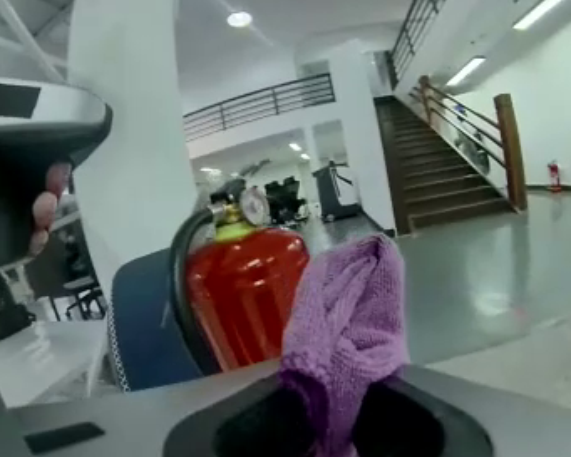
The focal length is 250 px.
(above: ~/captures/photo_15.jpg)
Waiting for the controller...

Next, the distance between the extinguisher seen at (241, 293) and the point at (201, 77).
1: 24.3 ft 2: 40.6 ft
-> 1
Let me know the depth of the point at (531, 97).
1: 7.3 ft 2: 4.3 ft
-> 1
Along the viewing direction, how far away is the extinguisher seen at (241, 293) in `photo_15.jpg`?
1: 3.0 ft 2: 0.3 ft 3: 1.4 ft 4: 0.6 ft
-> 4
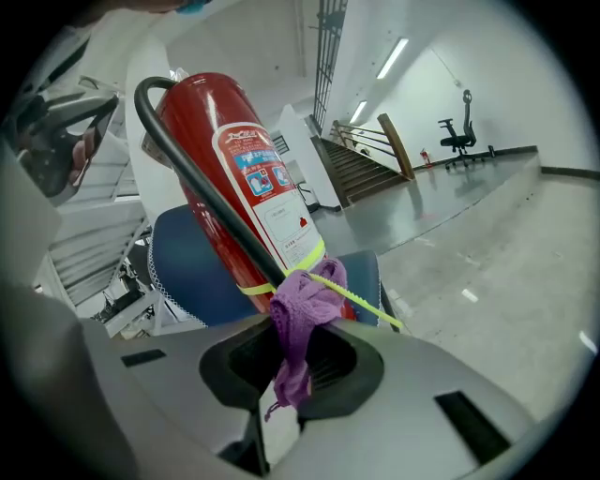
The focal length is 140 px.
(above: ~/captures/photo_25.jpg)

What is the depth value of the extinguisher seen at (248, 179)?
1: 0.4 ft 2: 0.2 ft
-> 1
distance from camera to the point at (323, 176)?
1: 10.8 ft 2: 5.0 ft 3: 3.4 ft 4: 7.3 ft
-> 4
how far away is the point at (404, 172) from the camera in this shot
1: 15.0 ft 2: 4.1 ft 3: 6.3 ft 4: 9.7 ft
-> 3
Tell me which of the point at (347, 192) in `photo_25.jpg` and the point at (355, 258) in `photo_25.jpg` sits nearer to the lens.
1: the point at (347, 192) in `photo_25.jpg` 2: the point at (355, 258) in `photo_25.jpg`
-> 2
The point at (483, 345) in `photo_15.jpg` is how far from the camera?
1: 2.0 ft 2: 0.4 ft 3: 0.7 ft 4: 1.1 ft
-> 1
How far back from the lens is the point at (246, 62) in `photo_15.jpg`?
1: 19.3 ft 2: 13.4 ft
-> 1
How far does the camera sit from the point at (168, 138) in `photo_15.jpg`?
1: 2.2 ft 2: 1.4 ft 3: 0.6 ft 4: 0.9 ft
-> 1
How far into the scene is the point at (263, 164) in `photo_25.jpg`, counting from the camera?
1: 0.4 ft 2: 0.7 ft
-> 1
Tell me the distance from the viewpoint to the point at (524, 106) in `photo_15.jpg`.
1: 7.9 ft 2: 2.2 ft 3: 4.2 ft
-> 1
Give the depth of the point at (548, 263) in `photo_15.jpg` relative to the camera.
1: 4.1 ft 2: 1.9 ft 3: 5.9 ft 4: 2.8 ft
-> 4
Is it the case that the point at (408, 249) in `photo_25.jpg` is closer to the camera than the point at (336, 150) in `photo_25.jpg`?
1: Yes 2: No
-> 1
